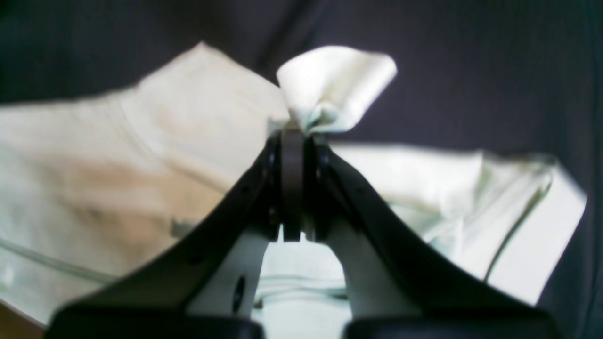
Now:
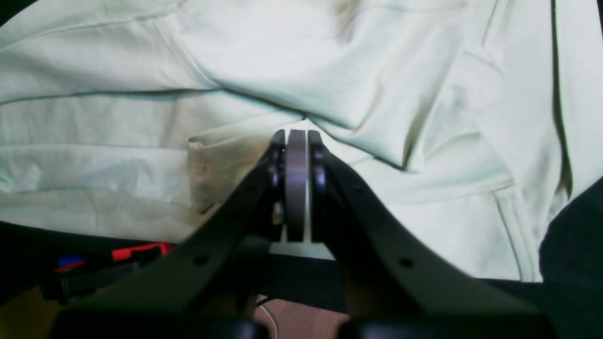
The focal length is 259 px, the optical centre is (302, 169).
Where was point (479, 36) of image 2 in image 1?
hidden
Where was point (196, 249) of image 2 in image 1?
on the gripper
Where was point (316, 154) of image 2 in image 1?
on the gripper
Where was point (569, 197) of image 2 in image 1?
out of view
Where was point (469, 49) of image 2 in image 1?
hidden
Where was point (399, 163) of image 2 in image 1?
out of view
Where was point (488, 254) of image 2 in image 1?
out of view
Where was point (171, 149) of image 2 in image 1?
hidden
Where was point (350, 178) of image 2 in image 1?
on the gripper
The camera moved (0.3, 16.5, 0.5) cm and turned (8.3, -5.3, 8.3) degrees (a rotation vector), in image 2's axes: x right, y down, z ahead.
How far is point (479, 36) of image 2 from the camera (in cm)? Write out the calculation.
In image 1: hidden, so can't triangulate
Estimated depth: about 16.1 cm
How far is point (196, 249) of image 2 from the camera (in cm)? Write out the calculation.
In image 1: it moves with the camera, so can't triangulate
Estimated depth: about 6.2 cm
